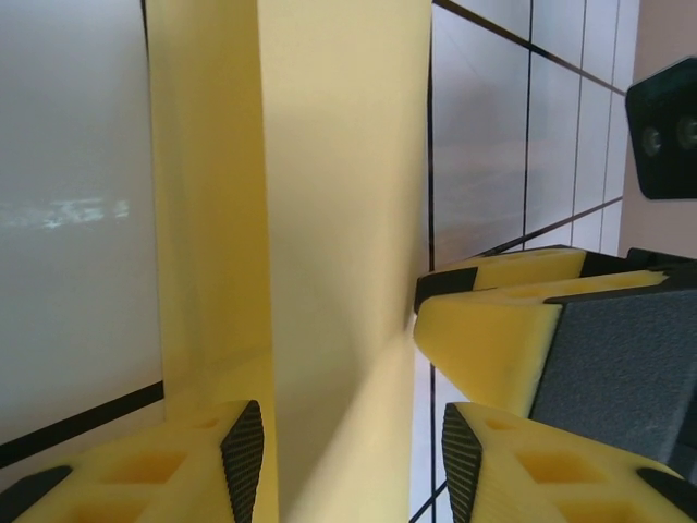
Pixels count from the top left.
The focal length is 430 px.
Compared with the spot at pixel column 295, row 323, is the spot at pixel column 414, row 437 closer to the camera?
No
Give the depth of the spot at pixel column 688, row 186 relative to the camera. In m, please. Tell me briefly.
0.137 m, roughly.
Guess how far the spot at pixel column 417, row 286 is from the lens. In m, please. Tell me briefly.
It's roughly 0.159 m from the lens.
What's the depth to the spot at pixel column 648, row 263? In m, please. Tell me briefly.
Depth: 0.148 m.
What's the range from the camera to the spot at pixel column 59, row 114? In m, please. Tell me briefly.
Close to 0.071 m.
